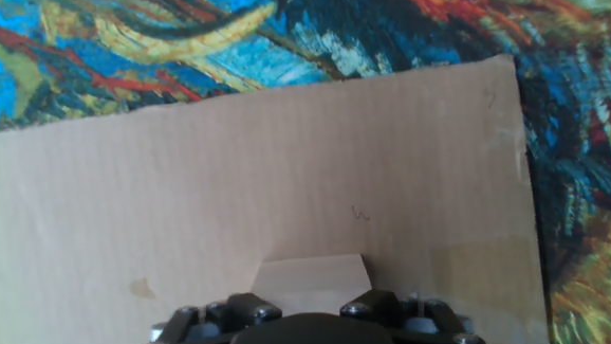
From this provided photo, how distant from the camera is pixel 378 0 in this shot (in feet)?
0.914

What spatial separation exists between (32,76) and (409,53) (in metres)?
0.222

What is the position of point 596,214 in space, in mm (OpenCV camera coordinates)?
(177, 26, 287)

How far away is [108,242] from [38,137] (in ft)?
0.242

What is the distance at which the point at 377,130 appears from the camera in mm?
280

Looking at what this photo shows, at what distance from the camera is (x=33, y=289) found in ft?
0.948

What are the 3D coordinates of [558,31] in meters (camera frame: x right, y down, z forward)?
(0.150, -0.083, 0.279)

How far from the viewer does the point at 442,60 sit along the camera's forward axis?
281mm

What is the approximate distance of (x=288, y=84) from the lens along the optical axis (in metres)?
0.283

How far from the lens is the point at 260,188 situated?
28.3 cm

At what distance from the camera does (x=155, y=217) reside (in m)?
0.285

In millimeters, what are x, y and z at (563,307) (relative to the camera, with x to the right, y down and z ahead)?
(159, 83, 292)

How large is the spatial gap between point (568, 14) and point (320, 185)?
7.01 inches

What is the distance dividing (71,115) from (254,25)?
4.72 inches

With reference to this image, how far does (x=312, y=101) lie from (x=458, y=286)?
5.54 inches

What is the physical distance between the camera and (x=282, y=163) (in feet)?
0.925

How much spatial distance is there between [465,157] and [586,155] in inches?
2.95

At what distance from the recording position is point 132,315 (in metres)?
0.288
